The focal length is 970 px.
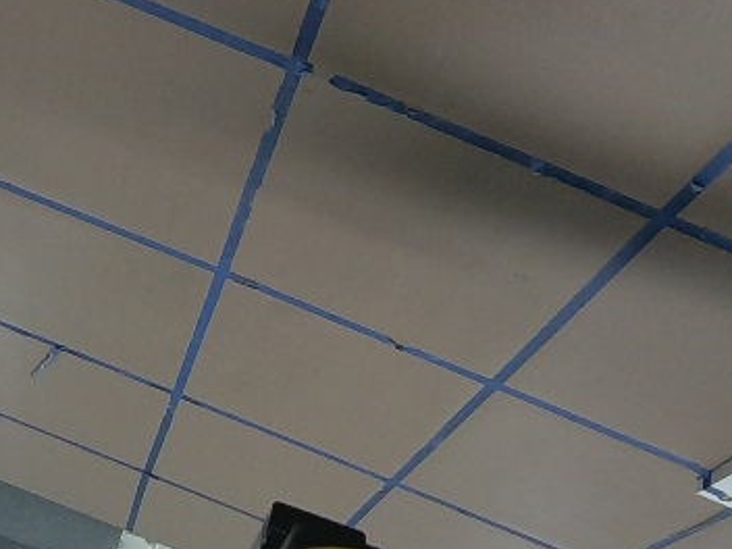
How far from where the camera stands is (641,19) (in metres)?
0.503

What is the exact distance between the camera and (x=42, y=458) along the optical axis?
1.209 metres

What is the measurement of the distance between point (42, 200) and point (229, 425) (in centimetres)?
34.0

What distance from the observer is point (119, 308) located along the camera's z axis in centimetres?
86.2

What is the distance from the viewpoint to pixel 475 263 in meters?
0.688

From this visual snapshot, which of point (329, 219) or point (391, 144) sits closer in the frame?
point (391, 144)

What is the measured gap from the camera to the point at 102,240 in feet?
2.553

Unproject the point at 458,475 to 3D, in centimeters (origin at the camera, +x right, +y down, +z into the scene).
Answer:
(8.9, 19.5, 94.9)

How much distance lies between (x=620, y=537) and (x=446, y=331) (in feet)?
1.133

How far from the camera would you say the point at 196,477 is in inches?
44.33

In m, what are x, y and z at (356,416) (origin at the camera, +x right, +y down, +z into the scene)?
(-0.009, 0.134, 0.910)

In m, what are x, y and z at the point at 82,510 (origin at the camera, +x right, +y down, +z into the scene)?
(-0.400, 0.334, 1.329)

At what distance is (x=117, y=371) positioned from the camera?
96.2 centimetres

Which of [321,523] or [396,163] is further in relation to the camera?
[396,163]

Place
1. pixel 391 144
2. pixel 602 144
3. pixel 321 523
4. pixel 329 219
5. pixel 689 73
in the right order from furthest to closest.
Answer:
pixel 329 219, pixel 391 144, pixel 602 144, pixel 689 73, pixel 321 523

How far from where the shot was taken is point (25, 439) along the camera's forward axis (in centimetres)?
117.2

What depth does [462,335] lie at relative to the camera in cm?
76.1

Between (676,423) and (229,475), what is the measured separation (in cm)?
51.6

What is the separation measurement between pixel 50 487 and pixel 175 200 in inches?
28.72

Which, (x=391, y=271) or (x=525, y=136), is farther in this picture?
(x=391, y=271)

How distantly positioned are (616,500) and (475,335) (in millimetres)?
260

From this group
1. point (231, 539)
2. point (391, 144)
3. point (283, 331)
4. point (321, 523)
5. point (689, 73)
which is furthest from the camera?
point (231, 539)

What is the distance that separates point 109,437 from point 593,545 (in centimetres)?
54.0
